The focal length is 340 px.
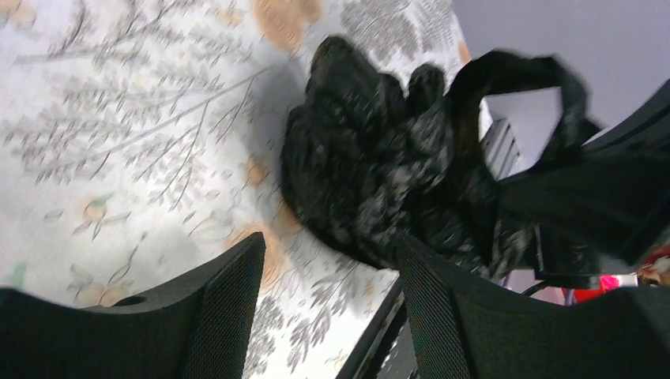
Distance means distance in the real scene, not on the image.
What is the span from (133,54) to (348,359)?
9.46 inches

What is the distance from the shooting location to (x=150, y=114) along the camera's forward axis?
6.89 inches

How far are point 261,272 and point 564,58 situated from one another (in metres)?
0.609

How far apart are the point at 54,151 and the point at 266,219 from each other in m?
0.111

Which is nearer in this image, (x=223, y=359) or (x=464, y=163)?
(x=223, y=359)

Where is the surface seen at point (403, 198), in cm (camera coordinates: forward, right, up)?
(18.7, 3.7, -0.3)

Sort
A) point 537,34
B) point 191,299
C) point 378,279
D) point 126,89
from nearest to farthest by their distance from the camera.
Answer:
point 191,299, point 126,89, point 378,279, point 537,34

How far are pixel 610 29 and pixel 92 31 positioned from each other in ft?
2.060

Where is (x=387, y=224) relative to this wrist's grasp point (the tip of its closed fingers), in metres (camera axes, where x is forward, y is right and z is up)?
(0.041, 0.031, 0.001)

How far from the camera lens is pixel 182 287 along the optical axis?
8.5 cm

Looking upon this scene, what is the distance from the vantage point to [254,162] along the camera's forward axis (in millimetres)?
216

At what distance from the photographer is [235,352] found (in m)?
0.105

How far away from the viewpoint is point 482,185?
21.6cm

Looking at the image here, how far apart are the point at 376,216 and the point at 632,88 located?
565mm

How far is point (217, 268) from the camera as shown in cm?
10.0

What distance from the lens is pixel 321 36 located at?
28.2cm

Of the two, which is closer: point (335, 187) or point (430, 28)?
point (335, 187)

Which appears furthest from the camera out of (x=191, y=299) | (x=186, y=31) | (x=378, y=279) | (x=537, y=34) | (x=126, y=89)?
(x=537, y=34)

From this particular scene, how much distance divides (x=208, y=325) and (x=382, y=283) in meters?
0.225

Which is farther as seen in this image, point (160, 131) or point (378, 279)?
point (378, 279)

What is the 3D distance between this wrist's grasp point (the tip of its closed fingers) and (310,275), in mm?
97

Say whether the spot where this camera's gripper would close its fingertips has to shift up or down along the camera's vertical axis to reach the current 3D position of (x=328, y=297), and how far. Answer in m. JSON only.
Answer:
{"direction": "down", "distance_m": 0.057}

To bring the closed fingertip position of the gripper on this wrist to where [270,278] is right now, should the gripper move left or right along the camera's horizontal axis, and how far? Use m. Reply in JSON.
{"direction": "left", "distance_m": 0.039}

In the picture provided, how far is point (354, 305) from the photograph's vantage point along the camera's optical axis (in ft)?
0.866

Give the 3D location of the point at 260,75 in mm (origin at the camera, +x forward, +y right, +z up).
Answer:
(230, -52, 80)

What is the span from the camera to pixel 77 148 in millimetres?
150

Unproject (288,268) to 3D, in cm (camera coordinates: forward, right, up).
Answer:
(22.4, -3.2, -4.9)
